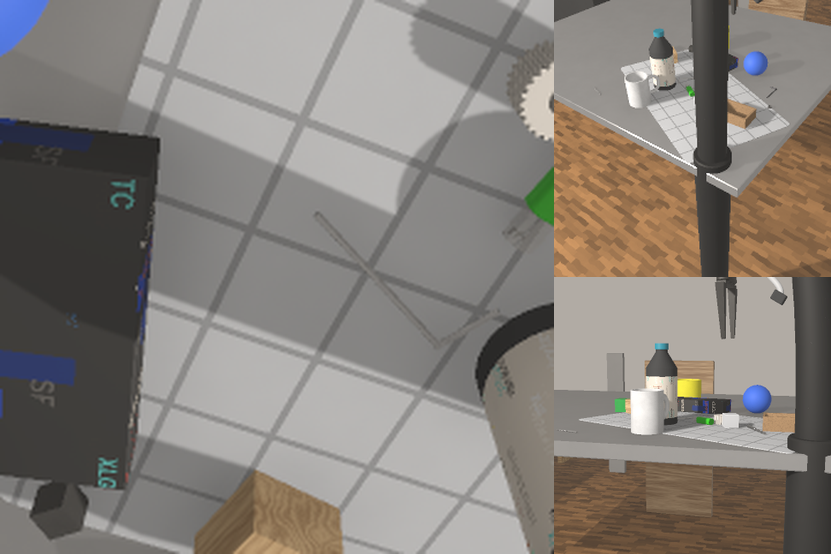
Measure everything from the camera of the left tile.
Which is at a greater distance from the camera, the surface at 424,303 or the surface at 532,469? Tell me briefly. I'd go with the surface at 424,303.
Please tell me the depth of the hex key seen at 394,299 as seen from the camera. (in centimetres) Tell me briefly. Roughly 33.1 centimeters from the viewpoint.
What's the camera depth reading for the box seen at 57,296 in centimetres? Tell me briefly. 29.3 centimeters from the camera.
